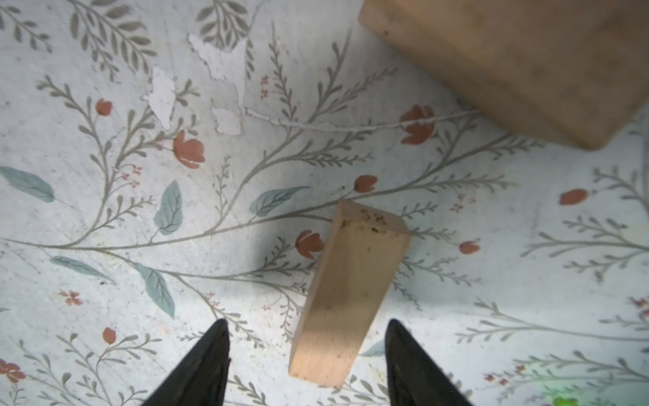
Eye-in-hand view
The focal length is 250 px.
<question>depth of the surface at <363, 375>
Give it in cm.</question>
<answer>13.0 centimeters</answer>
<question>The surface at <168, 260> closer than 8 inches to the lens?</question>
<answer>yes</answer>
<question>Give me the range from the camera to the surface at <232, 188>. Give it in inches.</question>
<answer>3.7 inches</answer>
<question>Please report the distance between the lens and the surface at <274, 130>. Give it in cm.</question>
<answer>8.6 centimeters</answer>
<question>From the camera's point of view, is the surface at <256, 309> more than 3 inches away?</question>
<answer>yes</answer>
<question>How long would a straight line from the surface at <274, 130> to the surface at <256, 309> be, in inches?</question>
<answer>3.0 inches</answer>
